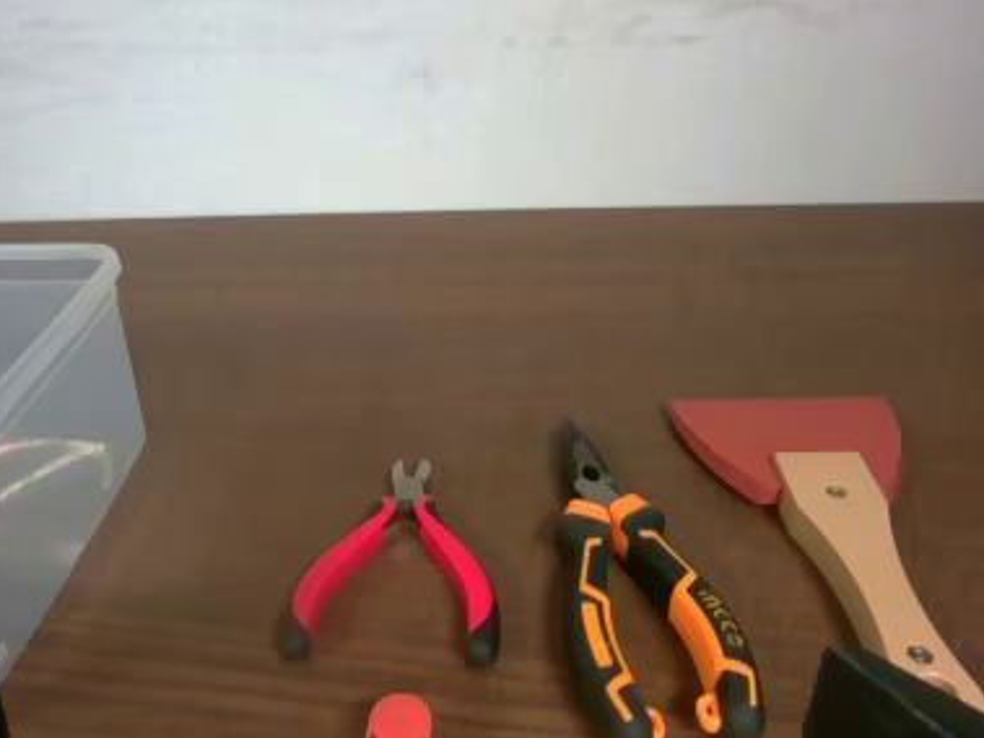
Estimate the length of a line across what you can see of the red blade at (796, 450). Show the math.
Actual size ≈ 8.2 cm
Edge pixels: (694, 450), (899, 450)
Size in pixels = 899 - 694 = 205 px
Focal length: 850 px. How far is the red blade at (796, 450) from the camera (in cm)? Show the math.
Distance from the camera = focal length × actual size / size in pixels = 850 × 8.2 / 205 = 34.0 cm
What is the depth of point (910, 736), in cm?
7.6
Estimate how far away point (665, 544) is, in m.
0.331
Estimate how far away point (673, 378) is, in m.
0.426
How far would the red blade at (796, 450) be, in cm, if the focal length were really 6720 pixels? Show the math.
Distance from the camera = focal length × actual size / size in pixels = 6720 × 8.2 / 205 = 268.8 cm
